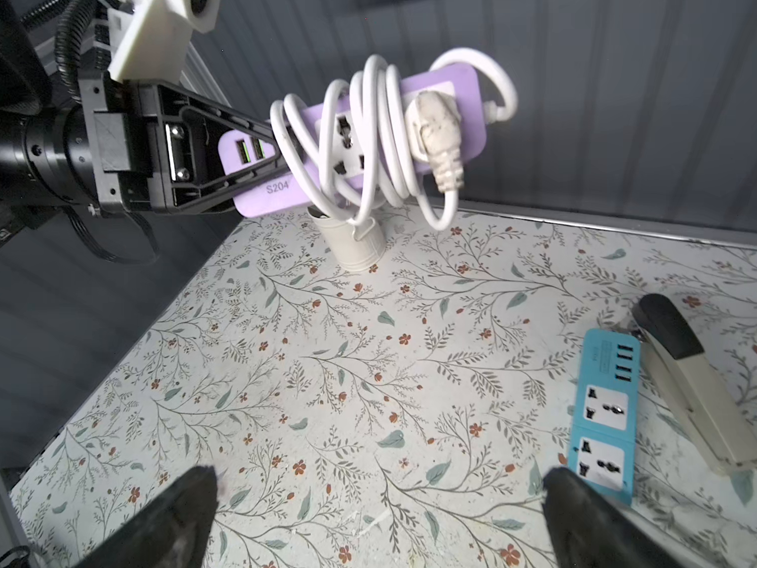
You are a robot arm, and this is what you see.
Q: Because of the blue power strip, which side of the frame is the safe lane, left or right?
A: Left.
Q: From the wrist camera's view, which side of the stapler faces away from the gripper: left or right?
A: Right.
